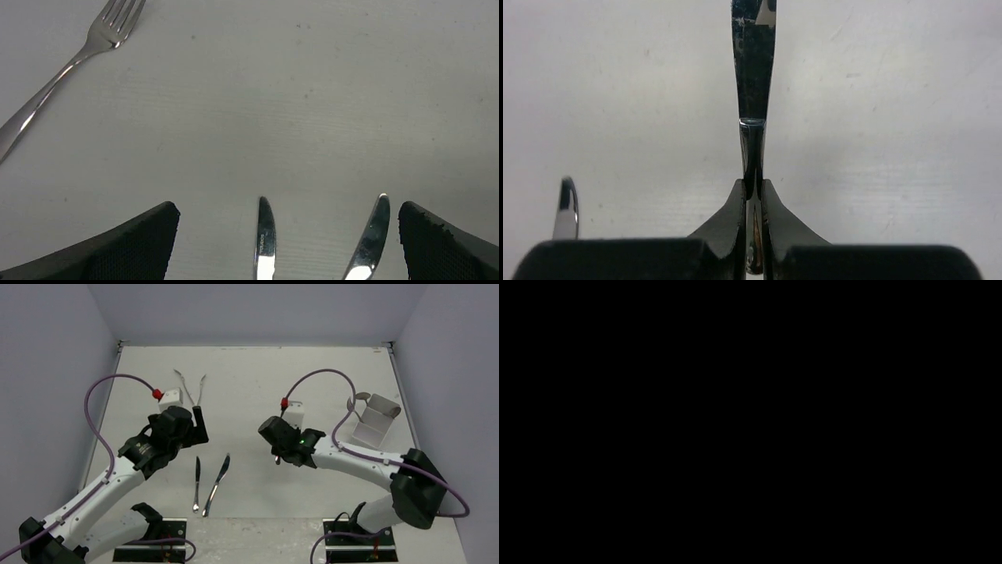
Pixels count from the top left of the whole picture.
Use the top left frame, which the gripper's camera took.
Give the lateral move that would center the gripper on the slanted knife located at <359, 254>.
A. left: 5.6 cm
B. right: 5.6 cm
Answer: B
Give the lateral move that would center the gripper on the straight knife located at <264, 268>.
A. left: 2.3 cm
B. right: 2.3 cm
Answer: A
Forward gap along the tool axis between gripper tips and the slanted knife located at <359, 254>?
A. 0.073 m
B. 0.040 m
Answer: A
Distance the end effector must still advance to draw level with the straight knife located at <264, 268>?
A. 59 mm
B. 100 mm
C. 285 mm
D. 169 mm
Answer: A
